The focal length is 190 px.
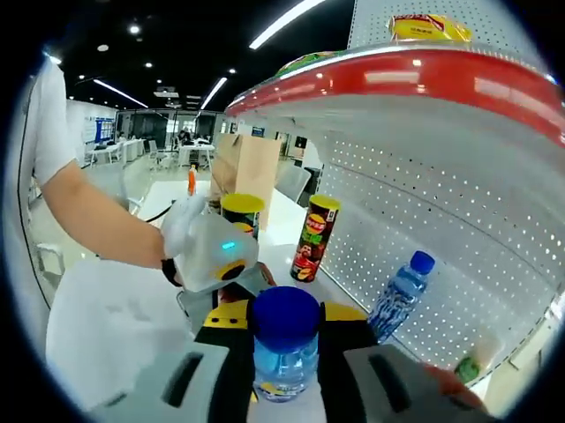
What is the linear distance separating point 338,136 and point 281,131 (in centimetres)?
15.8

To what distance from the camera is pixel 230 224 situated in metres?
0.152

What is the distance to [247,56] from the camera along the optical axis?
234.6 cm

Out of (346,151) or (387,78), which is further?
(346,151)

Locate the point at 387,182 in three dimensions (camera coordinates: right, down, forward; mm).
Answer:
(205, -62, 358)

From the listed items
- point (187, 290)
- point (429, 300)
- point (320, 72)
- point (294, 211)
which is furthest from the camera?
point (294, 211)

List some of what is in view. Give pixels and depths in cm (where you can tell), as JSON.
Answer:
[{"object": "blue cap", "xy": [285, 319], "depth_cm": 8.5}, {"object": "chip bag", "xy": [433, 26]}]

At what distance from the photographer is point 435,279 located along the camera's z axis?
258 mm

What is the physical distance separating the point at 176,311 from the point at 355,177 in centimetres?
50.8

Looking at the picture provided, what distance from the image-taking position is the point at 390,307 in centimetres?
24.1

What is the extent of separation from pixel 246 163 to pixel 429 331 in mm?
888

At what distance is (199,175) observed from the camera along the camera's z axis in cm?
441.1

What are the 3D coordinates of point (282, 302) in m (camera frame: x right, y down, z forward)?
(-0.005, 0.049, 0.092)

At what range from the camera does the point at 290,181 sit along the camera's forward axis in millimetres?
1670

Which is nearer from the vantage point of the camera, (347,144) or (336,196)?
(347,144)

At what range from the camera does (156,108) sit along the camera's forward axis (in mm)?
4723

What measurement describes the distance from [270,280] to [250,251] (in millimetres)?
75

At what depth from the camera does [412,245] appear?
30.9 centimetres
